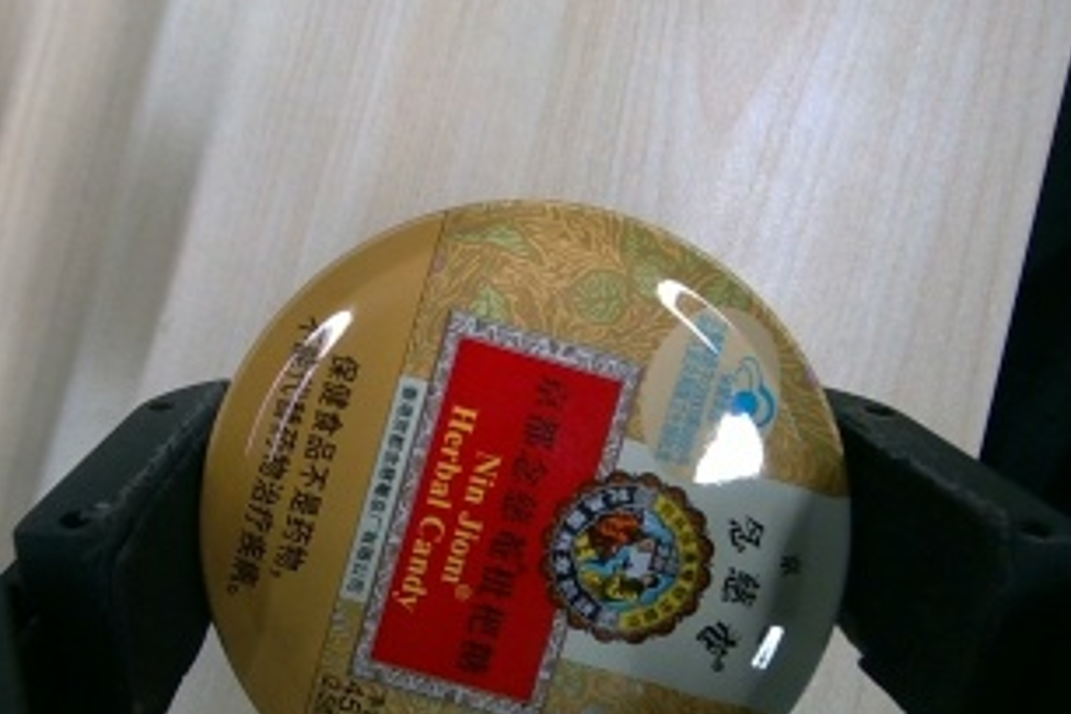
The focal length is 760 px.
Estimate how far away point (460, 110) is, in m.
0.159
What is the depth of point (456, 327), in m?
0.076
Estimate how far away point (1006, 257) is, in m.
0.159
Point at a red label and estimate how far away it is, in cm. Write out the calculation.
Location: (526, 414)
Endpoints: (447, 682), (541, 359)
Size in pixels = sqrt((541 - 447)^2 + (682 - 359)^2) = 336 px
True size: about 3.4 cm
Distance from the camera = focal length * true size / size in pixels = 760 * 3.4 / 336 = 7.7 cm
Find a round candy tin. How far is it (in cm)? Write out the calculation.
Location: (526, 505)
Endpoints: (204, 500), (845, 500)
Size in pixels = 845 - 204 = 641 px
True size: about 6.7 cm
Distance from the camera = focal length * true size / size in pixels = 760 * 6.7 / 641 = 7.9 cm
